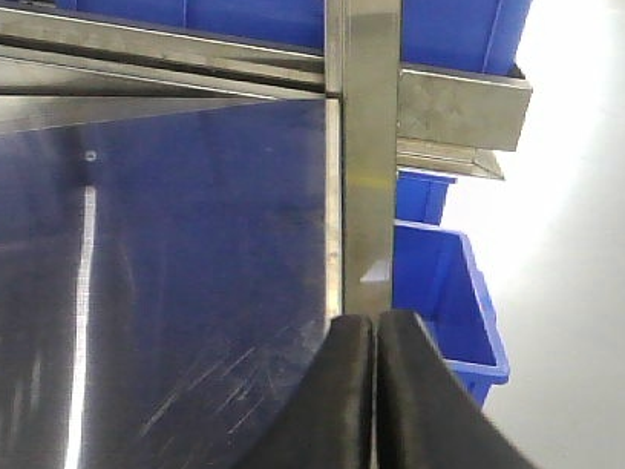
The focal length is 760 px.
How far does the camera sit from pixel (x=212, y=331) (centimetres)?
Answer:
37.4 centimetres
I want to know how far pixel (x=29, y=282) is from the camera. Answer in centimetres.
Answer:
41.3 centimetres
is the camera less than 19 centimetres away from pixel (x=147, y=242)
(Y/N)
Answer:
N
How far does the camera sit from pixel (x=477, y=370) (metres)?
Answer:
0.958 metres
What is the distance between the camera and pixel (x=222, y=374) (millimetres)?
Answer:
348 millimetres
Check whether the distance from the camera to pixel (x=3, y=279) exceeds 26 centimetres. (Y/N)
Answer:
Y
